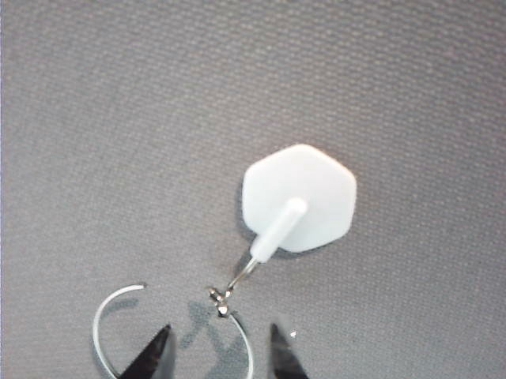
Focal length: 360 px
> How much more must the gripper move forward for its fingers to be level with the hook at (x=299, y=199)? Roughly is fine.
Still 18 mm.
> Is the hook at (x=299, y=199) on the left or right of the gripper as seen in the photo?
Going by the photo, right.
